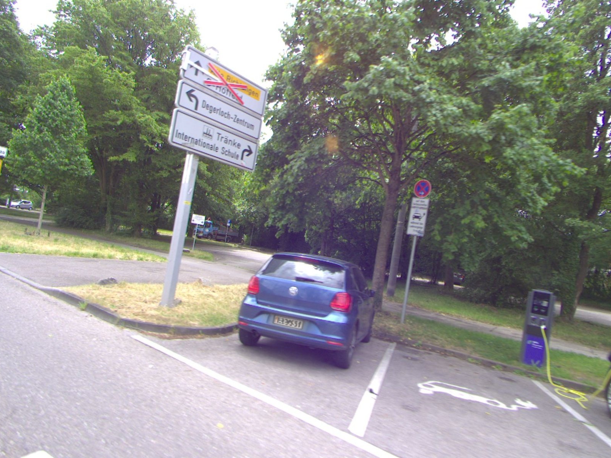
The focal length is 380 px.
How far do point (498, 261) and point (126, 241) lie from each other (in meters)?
21.1

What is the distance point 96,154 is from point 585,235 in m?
30.3

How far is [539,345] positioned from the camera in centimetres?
693

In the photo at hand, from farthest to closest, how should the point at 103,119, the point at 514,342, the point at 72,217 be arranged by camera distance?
the point at 72,217
the point at 103,119
the point at 514,342

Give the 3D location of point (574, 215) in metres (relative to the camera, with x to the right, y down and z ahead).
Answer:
(8.80, -0.43, 11.94)

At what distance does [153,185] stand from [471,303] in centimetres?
2014

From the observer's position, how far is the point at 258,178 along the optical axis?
8937 millimetres

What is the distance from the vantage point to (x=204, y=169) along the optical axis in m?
22.2

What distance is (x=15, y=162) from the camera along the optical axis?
50.9ft

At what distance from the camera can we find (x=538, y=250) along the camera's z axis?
14.5 m

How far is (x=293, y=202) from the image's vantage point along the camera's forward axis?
892 cm

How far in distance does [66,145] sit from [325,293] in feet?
52.0

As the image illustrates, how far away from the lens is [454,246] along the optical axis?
7814mm

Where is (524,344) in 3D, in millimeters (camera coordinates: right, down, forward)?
(5023, 2550, 8379)

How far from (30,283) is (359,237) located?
53.4ft

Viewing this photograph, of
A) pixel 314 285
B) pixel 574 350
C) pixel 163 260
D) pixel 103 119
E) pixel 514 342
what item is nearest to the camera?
pixel 314 285

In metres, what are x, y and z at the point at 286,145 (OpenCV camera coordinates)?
(-0.45, -1.93, 9.17)

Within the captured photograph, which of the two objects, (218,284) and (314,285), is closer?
(314,285)

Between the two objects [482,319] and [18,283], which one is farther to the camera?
[482,319]

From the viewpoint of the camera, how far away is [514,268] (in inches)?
546

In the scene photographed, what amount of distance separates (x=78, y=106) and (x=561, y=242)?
20.3 metres

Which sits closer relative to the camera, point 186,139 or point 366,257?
point 186,139

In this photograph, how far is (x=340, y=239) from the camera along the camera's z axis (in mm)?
22976
